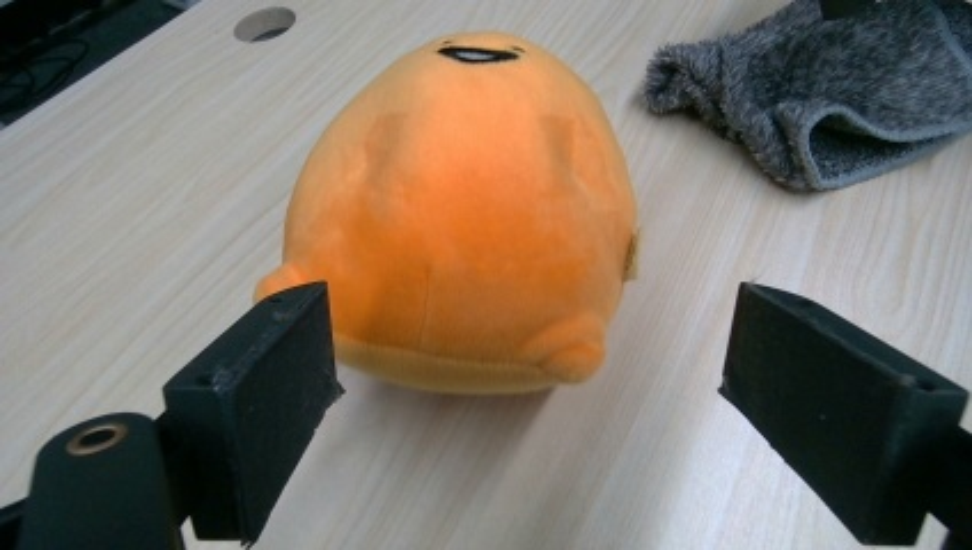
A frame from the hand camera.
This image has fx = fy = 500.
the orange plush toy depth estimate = 5.4 inches
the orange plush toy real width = 4.4 inches
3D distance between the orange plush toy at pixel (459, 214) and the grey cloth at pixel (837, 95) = 8.8 inches
